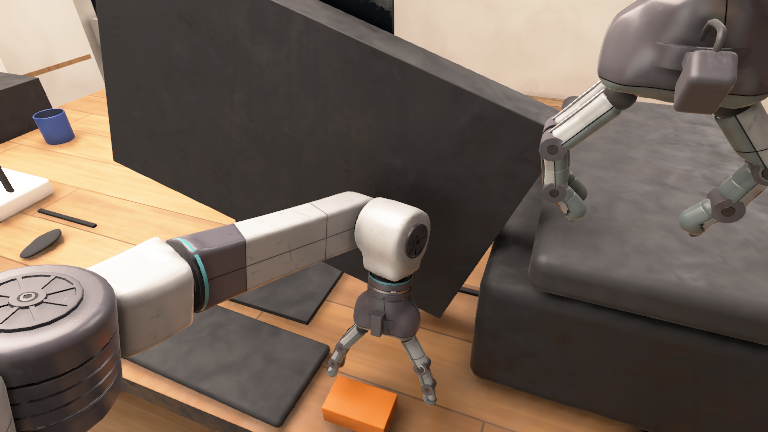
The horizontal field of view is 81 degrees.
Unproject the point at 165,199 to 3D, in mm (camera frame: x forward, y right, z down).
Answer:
(1212, -588, -44)

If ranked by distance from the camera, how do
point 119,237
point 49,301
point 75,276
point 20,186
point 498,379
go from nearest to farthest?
1. point 49,301
2. point 75,276
3. point 498,379
4. point 119,237
5. point 20,186

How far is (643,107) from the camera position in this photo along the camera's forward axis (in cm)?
94.5

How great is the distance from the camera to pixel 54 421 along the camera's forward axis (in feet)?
0.980

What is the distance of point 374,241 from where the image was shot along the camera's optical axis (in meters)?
0.552

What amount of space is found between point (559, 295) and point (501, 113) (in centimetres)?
25.0

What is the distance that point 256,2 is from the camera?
1.850 ft

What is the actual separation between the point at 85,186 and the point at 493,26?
3255 mm

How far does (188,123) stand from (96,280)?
0.440 metres

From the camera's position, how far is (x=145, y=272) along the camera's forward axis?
37.3 cm

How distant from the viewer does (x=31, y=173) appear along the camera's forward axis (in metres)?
1.347

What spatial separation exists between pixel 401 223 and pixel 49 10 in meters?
2.964

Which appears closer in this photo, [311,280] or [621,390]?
[621,390]

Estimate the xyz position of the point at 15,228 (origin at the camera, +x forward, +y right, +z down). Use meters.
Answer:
(1.117, -0.914, 0.031)

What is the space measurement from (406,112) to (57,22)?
289.5 cm

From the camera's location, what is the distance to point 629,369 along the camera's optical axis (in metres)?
0.597

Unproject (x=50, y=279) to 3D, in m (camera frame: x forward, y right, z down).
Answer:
(0.321, -0.237, 0.045)

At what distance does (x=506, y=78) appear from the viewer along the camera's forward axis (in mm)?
3812

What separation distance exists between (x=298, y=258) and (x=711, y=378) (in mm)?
526

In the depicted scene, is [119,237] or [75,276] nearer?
[75,276]

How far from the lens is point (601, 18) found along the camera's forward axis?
10.902ft

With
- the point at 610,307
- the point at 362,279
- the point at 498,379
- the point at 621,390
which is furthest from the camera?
the point at 362,279

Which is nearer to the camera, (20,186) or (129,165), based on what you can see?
(129,165)
